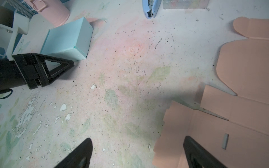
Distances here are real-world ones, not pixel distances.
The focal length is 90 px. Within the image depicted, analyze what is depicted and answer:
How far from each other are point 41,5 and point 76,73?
28.5 centimetres

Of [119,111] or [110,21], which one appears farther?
[110,21]

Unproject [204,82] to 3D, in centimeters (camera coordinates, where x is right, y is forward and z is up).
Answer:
(12.0, 16.7, 0.9)

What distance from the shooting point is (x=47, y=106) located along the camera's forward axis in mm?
276

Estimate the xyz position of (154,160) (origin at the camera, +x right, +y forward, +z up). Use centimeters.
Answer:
(2.8, 15.6, -11.3)

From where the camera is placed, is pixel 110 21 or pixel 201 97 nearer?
pixel 201 97

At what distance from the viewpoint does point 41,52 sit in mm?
290

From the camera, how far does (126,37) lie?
0.259 meters

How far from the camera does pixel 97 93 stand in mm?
234

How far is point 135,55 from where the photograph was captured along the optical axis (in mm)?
231

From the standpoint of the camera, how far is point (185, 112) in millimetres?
161

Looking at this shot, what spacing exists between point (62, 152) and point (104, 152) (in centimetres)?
11.1

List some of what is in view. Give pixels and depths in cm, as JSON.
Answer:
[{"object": "peach box blank", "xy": [240, 65], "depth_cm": 15.4}]

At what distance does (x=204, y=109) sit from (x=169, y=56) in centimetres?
11.5

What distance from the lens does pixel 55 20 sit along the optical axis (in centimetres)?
38.0

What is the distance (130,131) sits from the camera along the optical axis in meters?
0.181

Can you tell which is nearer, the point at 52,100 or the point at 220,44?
the point at 220,44

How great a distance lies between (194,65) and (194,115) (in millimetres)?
88
